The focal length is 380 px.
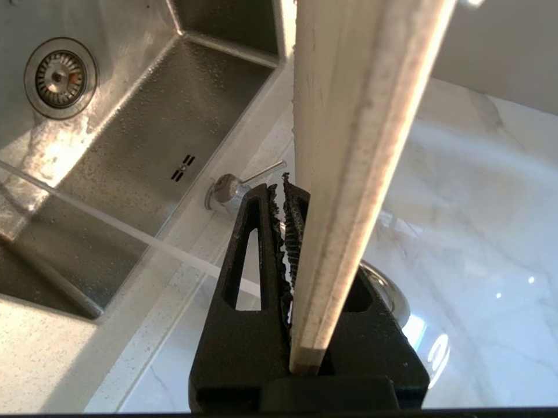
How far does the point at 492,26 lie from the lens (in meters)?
0.623

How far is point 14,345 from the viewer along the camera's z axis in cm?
34.8

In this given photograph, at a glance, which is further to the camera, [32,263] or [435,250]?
[435,250]

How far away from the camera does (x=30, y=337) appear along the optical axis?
1.197 feet

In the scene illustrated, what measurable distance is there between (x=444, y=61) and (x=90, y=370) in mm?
771

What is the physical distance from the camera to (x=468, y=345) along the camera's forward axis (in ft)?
1.765

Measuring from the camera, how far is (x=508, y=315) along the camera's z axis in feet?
1.806

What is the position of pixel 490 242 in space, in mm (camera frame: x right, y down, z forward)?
(320, 51, 596)

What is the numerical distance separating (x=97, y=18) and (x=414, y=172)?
553 mm

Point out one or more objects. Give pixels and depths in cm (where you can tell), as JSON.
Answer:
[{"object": "stream", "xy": [106, 224]}, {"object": "sink", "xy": [118, 150], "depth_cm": 58.9}]

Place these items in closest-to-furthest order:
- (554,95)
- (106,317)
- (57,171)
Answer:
1. (106,317)
2. (57,171)
3. (554,95)

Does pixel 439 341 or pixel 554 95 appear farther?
pixel 554 95

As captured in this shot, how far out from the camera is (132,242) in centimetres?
53.0

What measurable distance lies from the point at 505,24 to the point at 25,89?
71.5 centimetres

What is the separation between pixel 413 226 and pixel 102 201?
0.490m

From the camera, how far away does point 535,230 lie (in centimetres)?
60.0

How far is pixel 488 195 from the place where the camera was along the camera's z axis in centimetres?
63.1

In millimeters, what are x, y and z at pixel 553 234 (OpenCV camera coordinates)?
(411, 38, 595)
